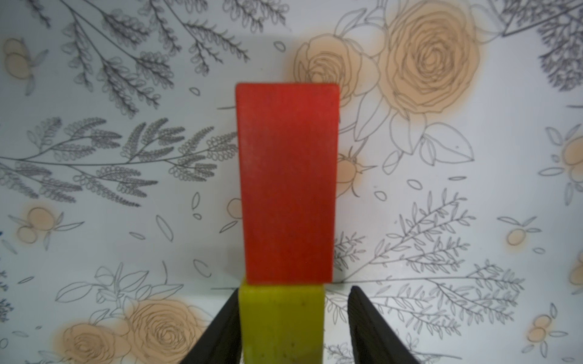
**Question:** 0.04 m: is the spot at (184, 166) farther than that from the camera?
Options: Yes | No
**Answer:** Yes

**Question:** The yellow block at pixel (281, 324) or the spot at (480, 266): which one is farther away from the camera?
Options: the spot at (480, 266) | the yellow block at pixel (281, 324)
**Answer:** the spot at (480, 266)

**Question:** Is the spot at (274, 308) out past 0.04 m from the camera?
Options: Yes | No
**Answer:** Yes

**Question:** How far away does the spot at (478, 28) sit from the point where this was shot?
Options: 0.144 m | 0.079 m
**Answer:** 0.079 m

**Question:** Compute the norm of the vector from the spot at (401, 279) to the yellow block at pixel (281, 324).
Options: 0.065 m | 0.042 m
**Answer:** 0.065 m

**Question:** What's the camera's distance to the spot at (492, 134)?
Options: 0.088 m | 0.041 m
**Answer:** 0.088 m

